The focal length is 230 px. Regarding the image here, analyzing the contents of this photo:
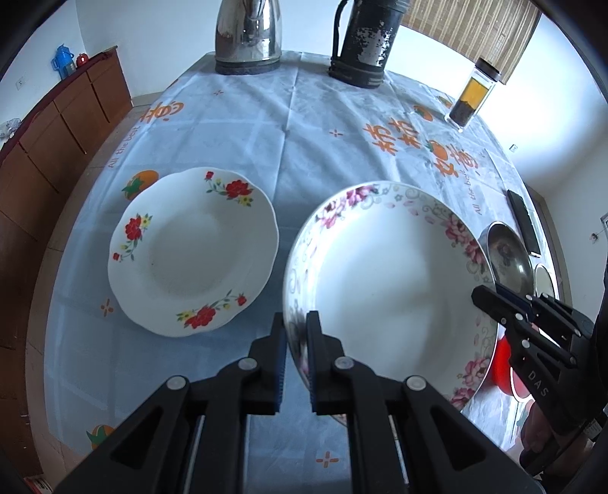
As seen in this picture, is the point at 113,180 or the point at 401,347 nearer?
the point at 401,347

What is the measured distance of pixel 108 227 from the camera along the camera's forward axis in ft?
0.726

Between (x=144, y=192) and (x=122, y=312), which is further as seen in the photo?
(x=144, y=192)

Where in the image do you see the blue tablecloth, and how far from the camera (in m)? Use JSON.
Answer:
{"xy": [289, 144], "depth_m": 0.298}

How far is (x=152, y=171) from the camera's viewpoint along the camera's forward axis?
0.853 feet

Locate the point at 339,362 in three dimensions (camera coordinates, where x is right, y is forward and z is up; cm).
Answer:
(1.5, 7.6, -3.7)

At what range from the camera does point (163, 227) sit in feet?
0.740

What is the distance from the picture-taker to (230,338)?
197 mm

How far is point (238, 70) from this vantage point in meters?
0.376

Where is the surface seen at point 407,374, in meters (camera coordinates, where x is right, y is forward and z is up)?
(0.079, 0.139, -0.082)

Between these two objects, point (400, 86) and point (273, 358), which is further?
point (400, 86)

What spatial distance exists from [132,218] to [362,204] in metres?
0.230

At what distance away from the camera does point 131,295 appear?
17.7cm

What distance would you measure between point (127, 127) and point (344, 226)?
7.522 ft

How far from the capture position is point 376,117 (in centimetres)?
35.8

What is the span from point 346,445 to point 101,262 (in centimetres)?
33.3

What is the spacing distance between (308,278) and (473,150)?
0.555 m

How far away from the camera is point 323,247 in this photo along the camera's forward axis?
14.7 cm
